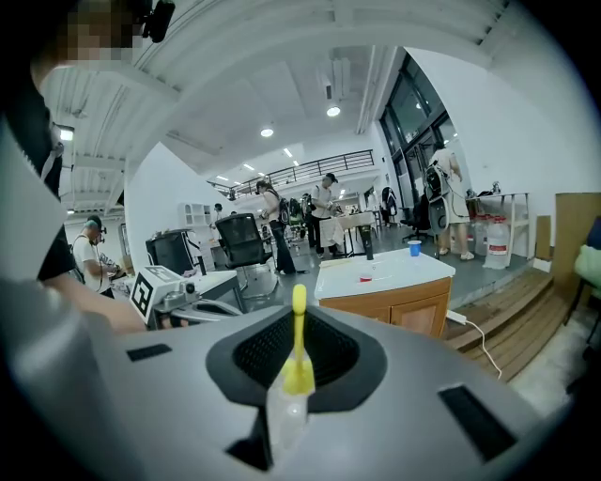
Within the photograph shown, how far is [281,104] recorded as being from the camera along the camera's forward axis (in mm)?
4399

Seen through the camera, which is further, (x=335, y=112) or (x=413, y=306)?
(x=335, y=112)

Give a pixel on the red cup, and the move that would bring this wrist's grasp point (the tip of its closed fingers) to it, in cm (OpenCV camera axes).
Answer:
(365,277), offset (32.0, 14.7, 52.4)

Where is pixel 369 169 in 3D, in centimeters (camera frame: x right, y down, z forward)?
(309.1, -298.3, 565.4)

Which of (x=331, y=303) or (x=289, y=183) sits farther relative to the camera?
(x=289, y=183)

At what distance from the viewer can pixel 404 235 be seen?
10.726 feet

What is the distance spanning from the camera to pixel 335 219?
82.03 inches

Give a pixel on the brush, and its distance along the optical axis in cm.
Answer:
[299, 362], 10.0 cm

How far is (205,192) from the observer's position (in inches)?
155.84

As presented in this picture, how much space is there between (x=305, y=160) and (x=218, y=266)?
6.05 m

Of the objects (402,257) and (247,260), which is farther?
(247,260)

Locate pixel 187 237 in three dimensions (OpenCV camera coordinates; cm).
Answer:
(-193.9, 2.1, 204.9)

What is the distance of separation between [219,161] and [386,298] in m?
8.85

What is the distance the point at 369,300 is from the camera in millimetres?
507

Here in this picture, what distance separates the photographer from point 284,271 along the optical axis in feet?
7.48

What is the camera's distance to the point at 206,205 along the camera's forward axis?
3.90 meters

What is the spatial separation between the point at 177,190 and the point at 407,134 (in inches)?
268.75

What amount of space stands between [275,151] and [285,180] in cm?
158.9

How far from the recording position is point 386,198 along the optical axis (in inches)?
193.01
